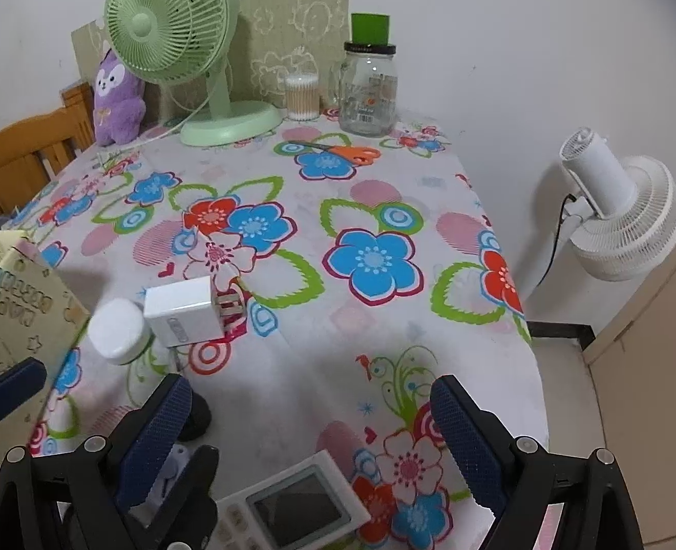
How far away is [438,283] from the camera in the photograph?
0.787 ft

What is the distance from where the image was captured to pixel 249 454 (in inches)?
5.83

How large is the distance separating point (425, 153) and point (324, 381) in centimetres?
34.4

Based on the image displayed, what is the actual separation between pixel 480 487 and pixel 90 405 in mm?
227

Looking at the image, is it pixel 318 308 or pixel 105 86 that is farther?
pixel 105 86

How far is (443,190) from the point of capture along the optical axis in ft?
1.104

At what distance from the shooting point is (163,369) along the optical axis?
0.587 feet

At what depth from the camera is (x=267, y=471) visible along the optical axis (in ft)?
0.467

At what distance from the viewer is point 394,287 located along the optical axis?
9.23 inches

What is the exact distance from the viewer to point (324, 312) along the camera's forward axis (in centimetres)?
21.6

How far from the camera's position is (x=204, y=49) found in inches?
11.34

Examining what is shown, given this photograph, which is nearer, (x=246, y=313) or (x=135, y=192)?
(x=246, y=313)

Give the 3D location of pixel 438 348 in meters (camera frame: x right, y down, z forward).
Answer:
(0.068, 0.048, 0.200)

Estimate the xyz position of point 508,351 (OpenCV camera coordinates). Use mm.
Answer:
(123, 52, 199)

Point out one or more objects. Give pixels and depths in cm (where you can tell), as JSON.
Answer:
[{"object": "white floor fan", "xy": [620, 212]}, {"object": "white remote control", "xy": [292, 514], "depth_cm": 11.4}]

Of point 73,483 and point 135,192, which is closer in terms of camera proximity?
point 73,483

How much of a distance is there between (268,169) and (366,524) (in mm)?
354

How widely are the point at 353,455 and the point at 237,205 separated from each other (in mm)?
252
